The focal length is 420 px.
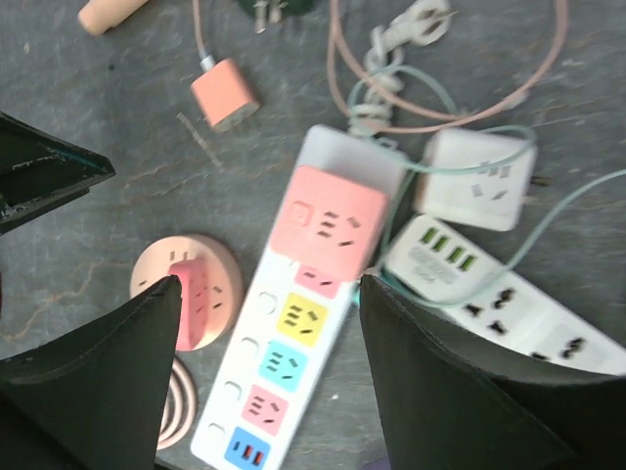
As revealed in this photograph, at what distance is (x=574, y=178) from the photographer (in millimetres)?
314

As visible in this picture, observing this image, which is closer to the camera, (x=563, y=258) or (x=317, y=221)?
(x=317, y=221)

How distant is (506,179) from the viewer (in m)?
0.268

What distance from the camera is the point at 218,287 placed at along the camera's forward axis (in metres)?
0.347

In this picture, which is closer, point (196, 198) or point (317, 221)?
point (317, 221)

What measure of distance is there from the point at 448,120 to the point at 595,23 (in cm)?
11.0

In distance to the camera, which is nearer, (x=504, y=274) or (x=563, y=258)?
(x=504, y=274)

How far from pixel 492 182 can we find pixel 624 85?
4.99 inches

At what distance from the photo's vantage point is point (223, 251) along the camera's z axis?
36.5 centimetres

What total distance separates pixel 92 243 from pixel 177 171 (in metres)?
0.122

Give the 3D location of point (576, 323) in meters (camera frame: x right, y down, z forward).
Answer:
(0.167, 0.056, 0.283)

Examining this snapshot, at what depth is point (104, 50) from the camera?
15.55 inches

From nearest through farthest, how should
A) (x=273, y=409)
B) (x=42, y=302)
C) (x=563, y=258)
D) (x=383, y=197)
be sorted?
(x=383, y=197) → (x=563, y=258) → (x=273, y=409) → (x=42, y=302)

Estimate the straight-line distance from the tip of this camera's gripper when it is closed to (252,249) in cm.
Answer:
22.5

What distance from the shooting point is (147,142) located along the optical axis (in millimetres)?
389

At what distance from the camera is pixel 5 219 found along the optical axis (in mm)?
216

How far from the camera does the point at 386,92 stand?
0.310 meters

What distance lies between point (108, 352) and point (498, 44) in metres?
0.338

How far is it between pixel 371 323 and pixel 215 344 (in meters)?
0.283

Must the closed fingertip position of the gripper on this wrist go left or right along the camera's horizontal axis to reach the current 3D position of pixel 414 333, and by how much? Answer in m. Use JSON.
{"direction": "right", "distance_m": 0.037}

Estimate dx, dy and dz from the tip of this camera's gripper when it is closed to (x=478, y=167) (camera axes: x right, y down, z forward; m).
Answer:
(0.116, -0.059, 0.119)

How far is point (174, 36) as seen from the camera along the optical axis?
0.377 metres

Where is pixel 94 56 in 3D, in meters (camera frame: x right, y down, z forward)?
(-0.216, -0.177, 0.398)

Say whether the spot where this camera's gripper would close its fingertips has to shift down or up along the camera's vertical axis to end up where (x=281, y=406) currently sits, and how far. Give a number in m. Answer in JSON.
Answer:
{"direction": "down", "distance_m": 0.122}

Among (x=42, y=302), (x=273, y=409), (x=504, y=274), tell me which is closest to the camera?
(x=504, y=274)

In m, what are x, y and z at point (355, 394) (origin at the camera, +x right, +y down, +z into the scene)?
(0.035, 0.133, 0.357)

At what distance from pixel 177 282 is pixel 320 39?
10.95 inches
